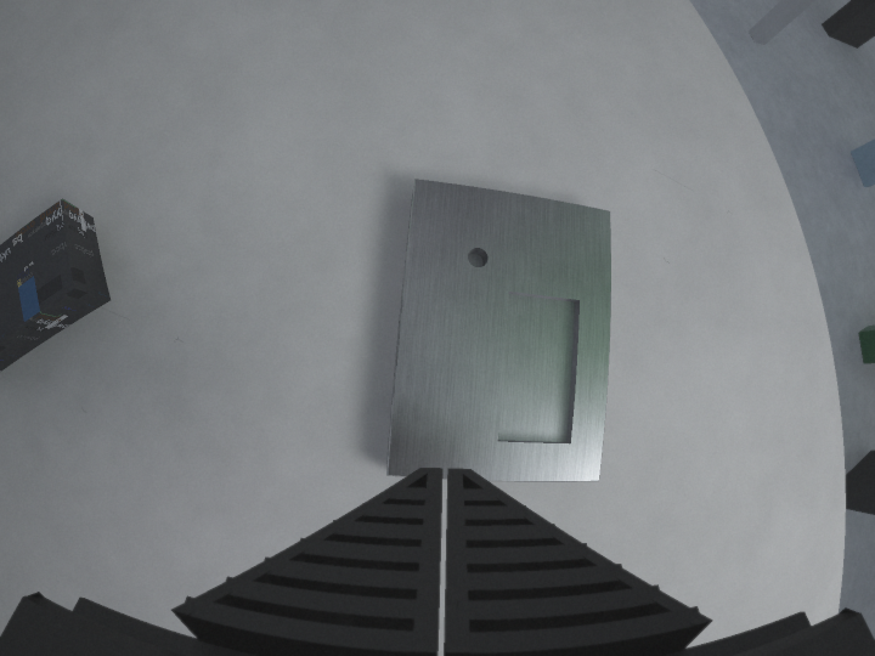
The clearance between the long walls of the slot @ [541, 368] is 1.2 inches.
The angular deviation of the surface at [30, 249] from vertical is 90 deg.
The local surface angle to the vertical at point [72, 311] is 0 deg.
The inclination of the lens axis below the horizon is 80 deg.
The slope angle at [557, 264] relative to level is 0 deg.
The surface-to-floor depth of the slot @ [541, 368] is 0.2 inches.
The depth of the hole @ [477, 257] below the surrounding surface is 0.3 inches.
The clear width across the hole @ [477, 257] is 0.3 inches.
